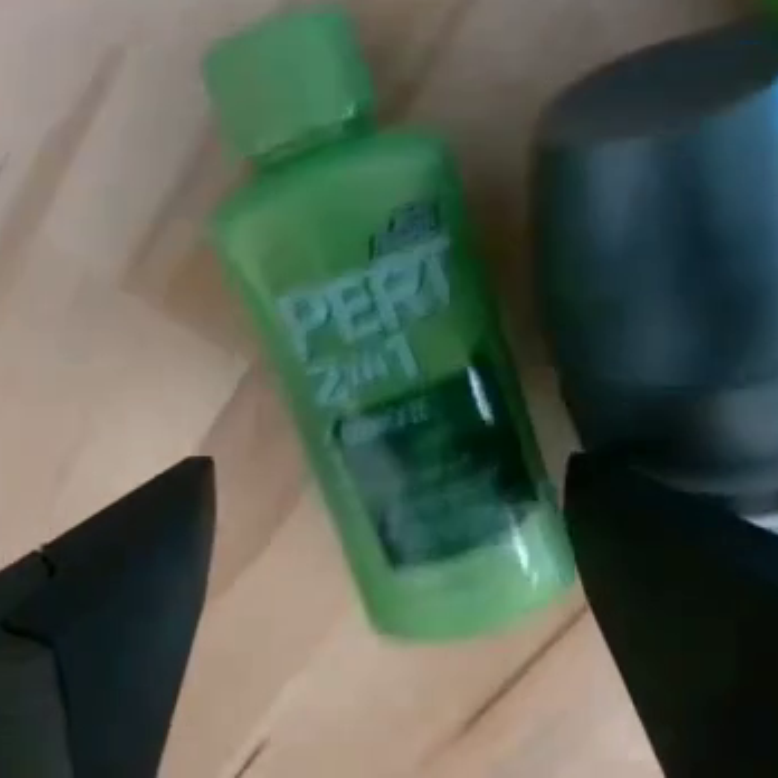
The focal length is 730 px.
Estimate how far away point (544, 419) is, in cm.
12.6
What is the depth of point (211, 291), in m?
0.121
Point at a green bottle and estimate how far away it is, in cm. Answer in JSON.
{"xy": [345, 231], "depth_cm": 9.7}
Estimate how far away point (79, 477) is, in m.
0.135
